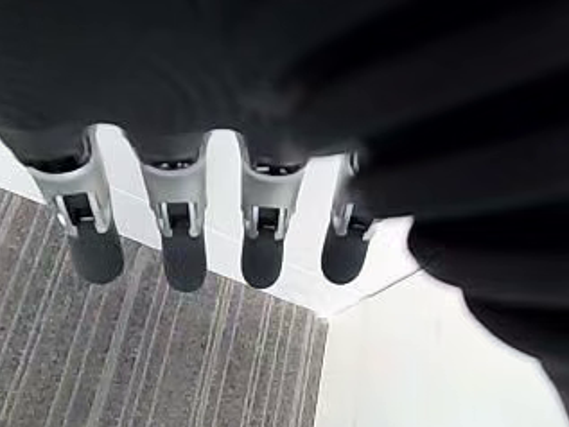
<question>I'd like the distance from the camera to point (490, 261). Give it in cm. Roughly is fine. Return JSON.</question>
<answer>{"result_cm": 7}</answer>
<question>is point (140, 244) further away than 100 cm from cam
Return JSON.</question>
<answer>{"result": false}</answer>
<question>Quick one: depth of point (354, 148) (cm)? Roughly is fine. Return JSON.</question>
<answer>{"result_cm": 8}</answer>
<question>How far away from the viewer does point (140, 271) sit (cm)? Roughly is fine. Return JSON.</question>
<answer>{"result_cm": 68}</answer>
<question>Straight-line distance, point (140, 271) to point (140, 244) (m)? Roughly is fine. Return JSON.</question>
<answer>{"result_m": 0.04}</answer>
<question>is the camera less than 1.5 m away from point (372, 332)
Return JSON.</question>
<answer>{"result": true}</answer>
